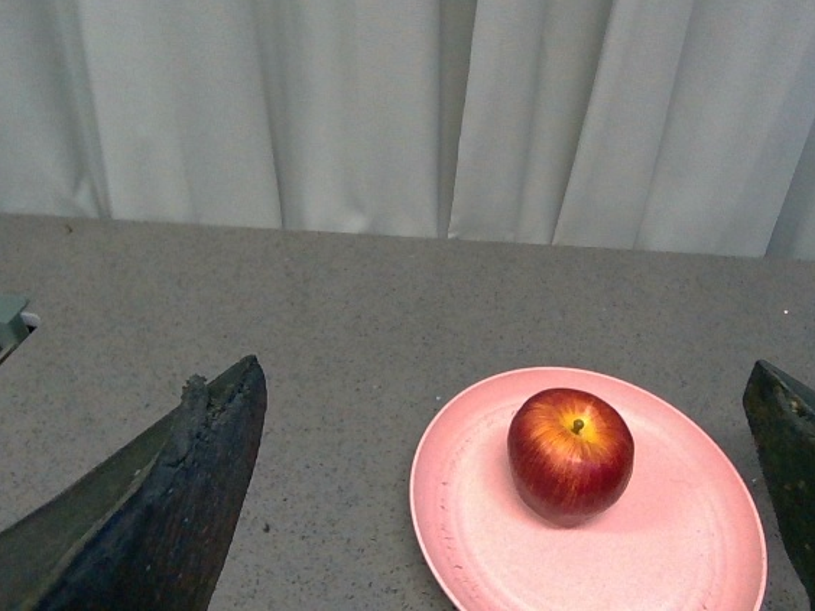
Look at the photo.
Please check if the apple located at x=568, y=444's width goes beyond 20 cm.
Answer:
no
